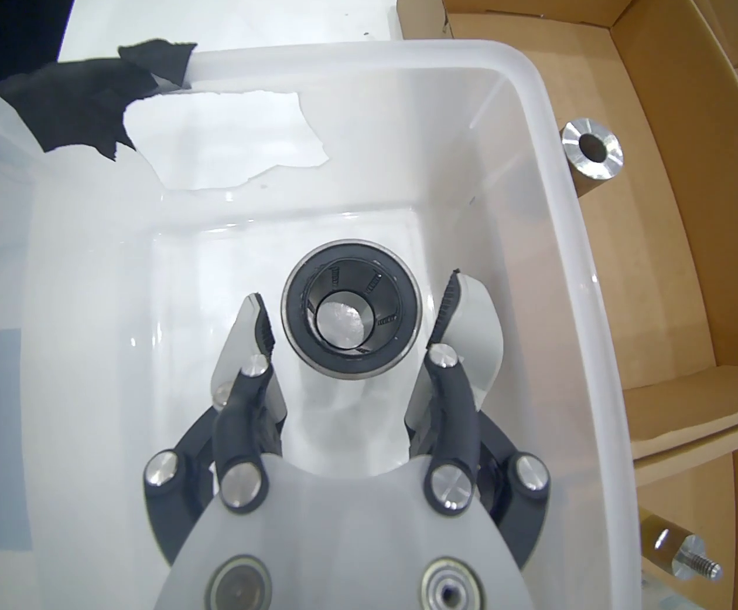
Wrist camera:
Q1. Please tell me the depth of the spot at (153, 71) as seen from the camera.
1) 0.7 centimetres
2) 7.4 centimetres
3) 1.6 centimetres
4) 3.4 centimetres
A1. 2

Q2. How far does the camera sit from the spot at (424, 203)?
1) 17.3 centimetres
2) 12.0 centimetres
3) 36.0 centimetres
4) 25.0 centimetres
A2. 1

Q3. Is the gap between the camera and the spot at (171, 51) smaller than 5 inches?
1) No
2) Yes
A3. 2

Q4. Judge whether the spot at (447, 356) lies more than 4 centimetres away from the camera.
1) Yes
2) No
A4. 1

